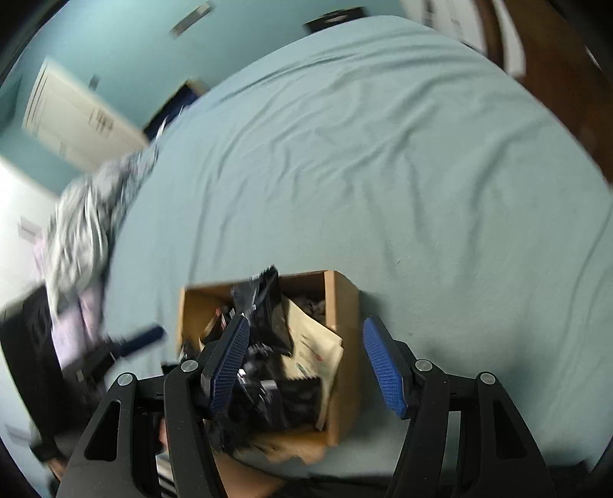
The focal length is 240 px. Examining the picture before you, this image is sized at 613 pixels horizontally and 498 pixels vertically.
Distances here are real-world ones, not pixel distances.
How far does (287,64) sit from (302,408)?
75.8 cm

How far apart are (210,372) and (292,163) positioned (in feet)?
1.045

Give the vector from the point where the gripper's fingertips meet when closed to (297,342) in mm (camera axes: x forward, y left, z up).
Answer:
(40, 7, -25)

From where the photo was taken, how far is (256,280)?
19.1cm

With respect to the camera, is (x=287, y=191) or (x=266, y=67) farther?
(x=266, y=67)

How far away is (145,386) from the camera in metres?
0.065

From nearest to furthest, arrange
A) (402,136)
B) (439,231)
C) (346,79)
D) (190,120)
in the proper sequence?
(439,231) → (402,136) → (346,79) → (190,120)

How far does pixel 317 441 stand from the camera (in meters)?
0.135

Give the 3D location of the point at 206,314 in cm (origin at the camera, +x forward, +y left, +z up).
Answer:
(25.9, 11.7, -6.4)

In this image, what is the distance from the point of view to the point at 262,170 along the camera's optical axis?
14.10 inches

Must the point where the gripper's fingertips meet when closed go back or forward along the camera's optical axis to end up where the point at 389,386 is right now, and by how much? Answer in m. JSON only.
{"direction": "back", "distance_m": 0.052}

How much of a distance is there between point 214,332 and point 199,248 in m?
0.167

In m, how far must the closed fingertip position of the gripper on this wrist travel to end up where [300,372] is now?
0.056

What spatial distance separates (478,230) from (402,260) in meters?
0.087

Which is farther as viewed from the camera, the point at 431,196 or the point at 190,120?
the point at 190,120

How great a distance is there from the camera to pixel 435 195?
8.65 inches

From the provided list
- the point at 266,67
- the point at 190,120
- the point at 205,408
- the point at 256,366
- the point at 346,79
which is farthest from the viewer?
the point at 190,120

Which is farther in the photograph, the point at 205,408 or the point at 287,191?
the point at 287,191

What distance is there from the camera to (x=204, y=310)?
25.8cm

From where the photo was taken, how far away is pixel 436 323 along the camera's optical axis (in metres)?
0.183

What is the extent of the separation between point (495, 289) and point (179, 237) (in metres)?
0.482

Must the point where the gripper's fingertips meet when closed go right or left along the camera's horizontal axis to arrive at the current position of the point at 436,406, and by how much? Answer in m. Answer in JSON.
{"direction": "right", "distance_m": 0.040}

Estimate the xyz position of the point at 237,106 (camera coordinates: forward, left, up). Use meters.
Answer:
(0.523, 0.183, 0.414)

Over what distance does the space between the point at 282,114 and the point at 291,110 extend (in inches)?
0.84

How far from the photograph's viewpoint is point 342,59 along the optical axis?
15.70 inches

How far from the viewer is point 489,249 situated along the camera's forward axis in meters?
0.176

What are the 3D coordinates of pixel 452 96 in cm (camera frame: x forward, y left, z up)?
(24.6, -22.7, 25.3)
